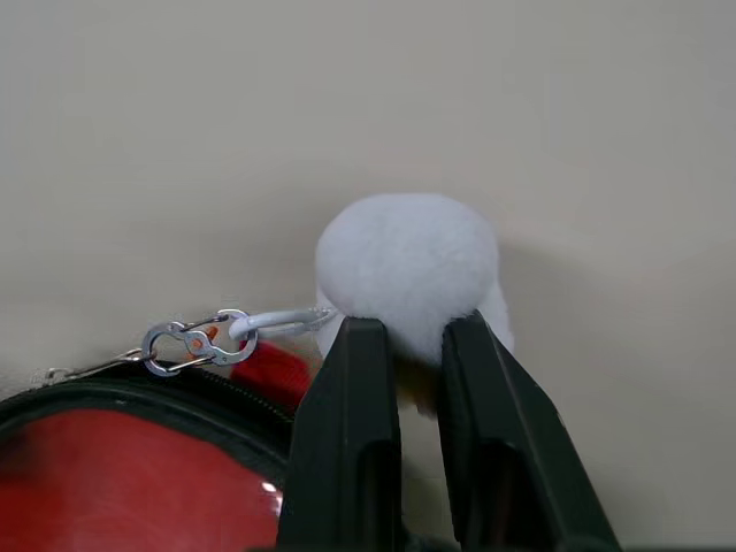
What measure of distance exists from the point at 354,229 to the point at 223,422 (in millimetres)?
70

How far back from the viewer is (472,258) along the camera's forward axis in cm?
8.4

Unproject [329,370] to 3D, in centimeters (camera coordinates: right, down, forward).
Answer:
(-0.5, 1.5, 7.2)

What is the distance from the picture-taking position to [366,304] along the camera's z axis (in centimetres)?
8.3

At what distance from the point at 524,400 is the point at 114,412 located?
0.385 ft

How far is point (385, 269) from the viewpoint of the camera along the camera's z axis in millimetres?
83

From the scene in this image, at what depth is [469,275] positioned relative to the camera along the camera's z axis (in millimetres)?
83

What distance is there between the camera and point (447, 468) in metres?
0.073

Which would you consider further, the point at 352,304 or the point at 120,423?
the point at 120,423

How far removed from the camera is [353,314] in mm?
84

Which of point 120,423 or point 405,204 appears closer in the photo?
point 405,204

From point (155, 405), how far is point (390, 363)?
3.41 inches

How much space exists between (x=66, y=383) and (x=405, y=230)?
11.8 cm

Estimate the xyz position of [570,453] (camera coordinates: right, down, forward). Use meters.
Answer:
(0.029, 0.024, 0.061)

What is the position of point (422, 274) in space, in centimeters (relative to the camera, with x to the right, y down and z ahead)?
(1.1, 0.0, 8.2)

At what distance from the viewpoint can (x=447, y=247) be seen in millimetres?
83

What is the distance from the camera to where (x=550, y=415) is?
65 millimetres

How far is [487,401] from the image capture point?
65 millimetres

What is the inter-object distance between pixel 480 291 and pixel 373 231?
0.023m
